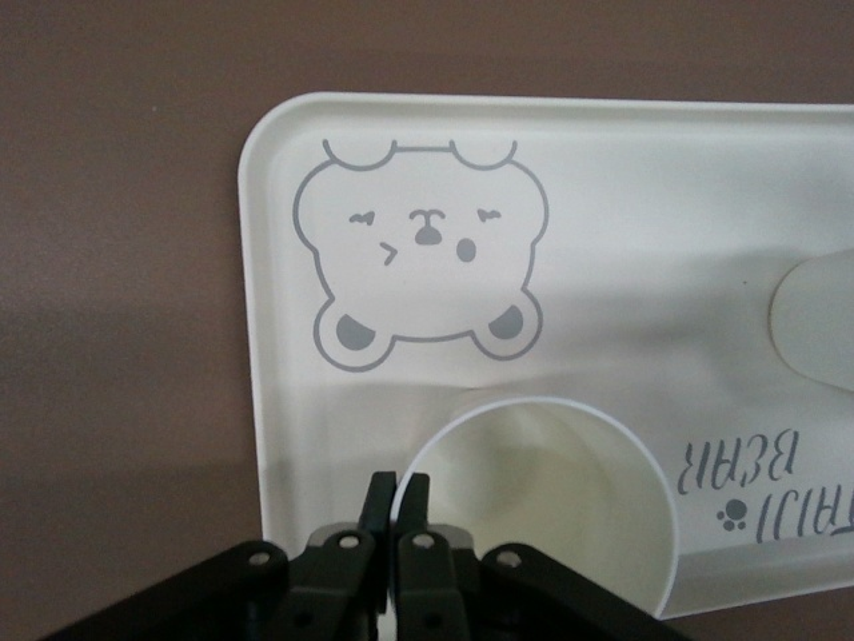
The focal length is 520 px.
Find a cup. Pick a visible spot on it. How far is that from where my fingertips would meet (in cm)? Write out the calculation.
Where the fingertips would meet: pixel (398, 522), depth ~ 16.4 cm
Cup: pixel (543, 473), depth ~ 21.0 cm
Ahead = object depth - fingertip depth = 21.0 - 16.4 = 4.6 cm
Right of the fingertips ~ 5.6 cm
Down from the fingertips ~ -0.2 cm
Straight-line distance = sqrt(ahead**2 + right**2 + down**2) = sqrt(4.6**2 + 5.6**2 + (-0.2)**2) = 7.2 cm
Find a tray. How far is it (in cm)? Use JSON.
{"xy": [591, 253], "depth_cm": 22.0}
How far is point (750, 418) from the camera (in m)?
0.238
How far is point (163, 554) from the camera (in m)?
0.195
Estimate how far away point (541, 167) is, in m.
0.214
